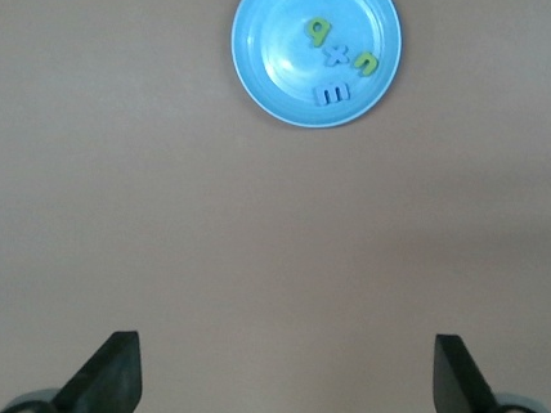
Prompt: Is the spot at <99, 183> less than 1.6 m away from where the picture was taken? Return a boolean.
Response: True

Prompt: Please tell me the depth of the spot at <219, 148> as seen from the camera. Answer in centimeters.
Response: 63

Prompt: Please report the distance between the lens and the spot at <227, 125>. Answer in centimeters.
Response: 63

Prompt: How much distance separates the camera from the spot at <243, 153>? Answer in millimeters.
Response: 630

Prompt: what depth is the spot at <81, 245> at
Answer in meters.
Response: 0.67

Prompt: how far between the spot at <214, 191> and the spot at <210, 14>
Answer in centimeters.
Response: 22

